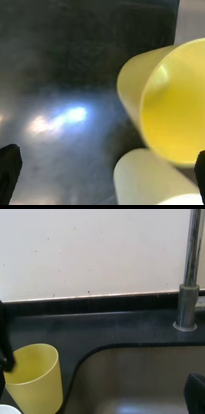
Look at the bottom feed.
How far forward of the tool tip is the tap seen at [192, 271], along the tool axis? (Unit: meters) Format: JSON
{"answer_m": 0.277}
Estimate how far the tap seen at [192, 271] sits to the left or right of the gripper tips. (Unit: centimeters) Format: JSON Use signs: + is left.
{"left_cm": -18.1}
